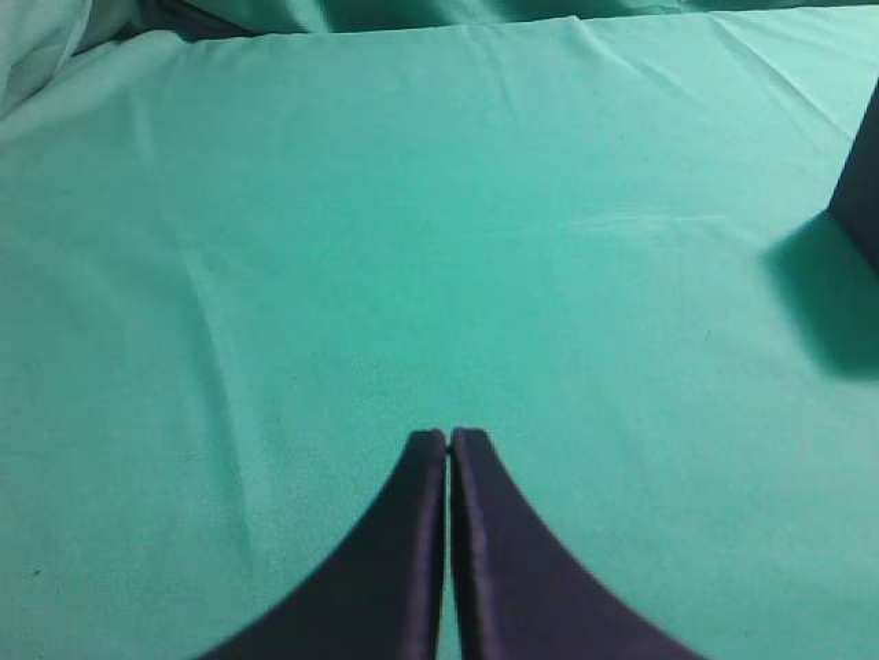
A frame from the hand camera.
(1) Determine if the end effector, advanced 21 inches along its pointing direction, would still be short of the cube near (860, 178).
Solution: No.
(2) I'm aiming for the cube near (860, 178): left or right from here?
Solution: Right.
